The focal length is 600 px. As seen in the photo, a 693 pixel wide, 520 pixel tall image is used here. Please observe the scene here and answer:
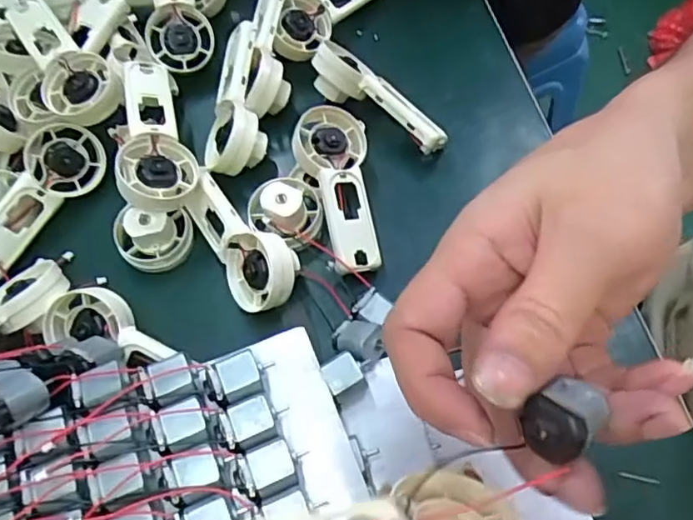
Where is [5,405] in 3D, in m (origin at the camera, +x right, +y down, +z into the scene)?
(-0.128, 0.054, 0.231)

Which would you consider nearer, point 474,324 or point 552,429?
point 552,429

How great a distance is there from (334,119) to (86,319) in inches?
6.49

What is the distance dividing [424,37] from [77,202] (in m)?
0.241

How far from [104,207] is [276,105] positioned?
11.4cm

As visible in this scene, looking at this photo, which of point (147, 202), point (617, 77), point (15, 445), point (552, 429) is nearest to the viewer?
point (552, 429)

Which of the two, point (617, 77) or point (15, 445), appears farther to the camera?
point (617, 77)

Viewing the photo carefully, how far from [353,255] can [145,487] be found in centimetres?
14.1

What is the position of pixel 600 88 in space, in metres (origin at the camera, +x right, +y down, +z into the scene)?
(0.532, -0.359, 1.218)

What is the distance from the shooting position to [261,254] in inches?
11.76

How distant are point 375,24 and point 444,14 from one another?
0.050m

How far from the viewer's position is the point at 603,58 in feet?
4.050

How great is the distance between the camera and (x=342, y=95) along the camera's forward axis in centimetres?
35.2

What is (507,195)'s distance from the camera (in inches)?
7.52

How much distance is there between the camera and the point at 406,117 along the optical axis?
335mm

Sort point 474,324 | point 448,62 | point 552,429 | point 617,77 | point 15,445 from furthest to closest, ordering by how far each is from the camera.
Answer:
point 617,77 → point 448,62 → point 15,445 → point 474,324 → point 552,429

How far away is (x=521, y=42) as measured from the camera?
2.104ft

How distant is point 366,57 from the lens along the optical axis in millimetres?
380

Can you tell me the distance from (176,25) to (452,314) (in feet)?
0.911

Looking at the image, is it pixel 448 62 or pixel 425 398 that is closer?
pixel 425 398

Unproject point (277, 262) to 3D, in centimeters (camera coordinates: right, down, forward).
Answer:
(-3.4, 0.1, 29.7)

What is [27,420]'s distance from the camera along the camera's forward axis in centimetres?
24.3

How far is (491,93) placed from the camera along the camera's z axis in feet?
1.212
